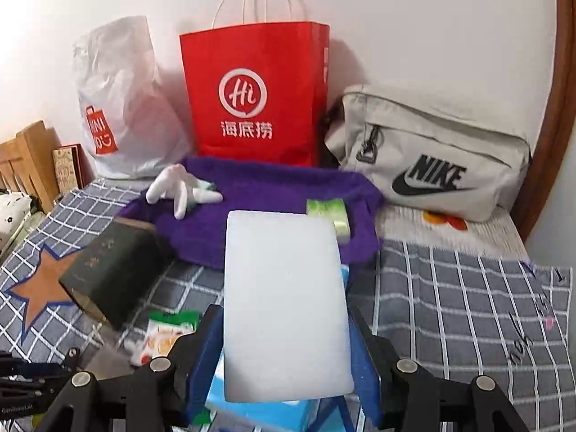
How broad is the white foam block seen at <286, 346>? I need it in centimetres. Approximately 4.9cm.
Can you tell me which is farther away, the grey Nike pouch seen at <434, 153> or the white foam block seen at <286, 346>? the grey Nike pouch
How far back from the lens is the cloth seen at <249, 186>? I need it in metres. Roughly 0.459m from the viewpoint.
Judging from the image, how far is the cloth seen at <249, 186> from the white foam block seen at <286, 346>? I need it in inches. My estimate is 15.3in.
